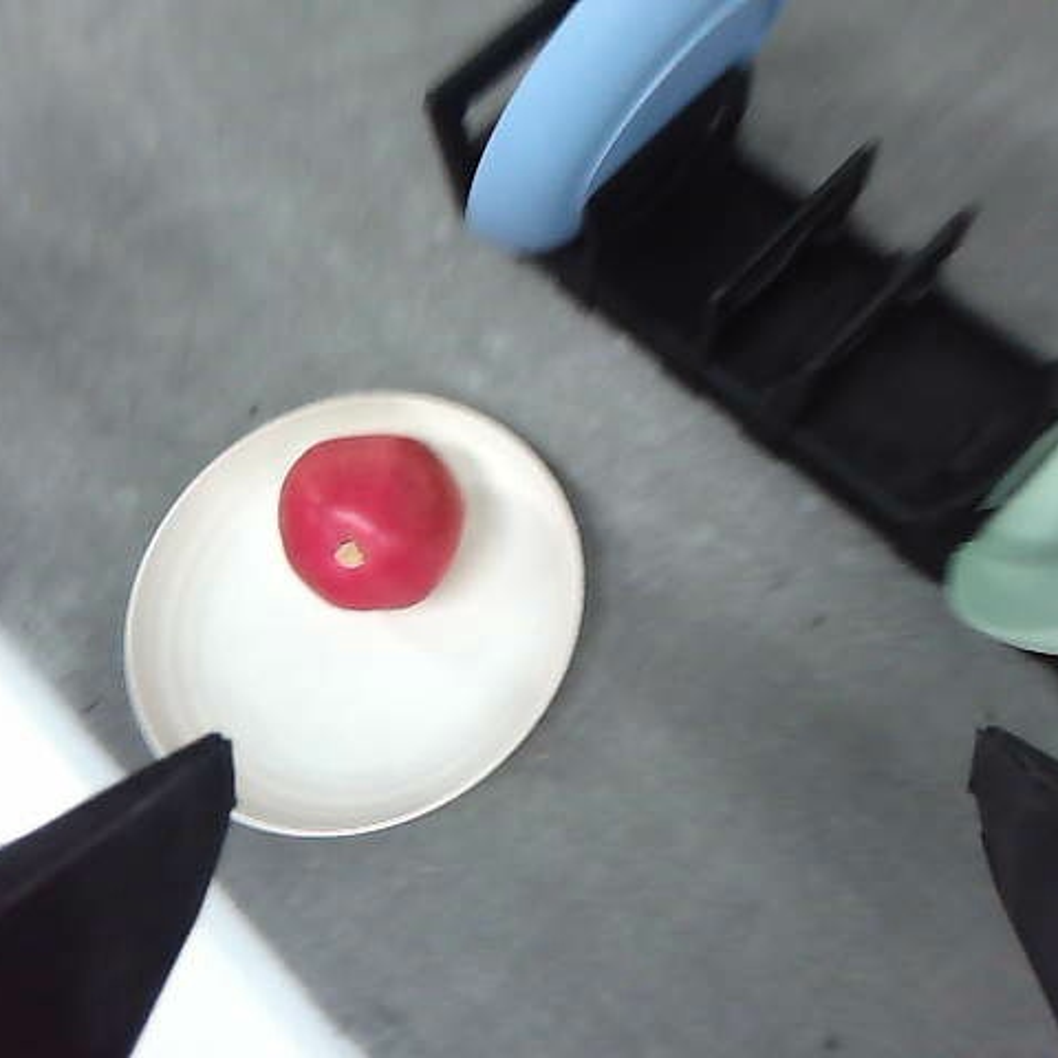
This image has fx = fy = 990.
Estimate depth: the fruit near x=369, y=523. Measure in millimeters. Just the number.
392
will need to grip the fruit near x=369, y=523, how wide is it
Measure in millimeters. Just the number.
74
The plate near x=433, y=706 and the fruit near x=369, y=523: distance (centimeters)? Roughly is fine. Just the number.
10
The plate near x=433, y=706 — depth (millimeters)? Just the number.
440
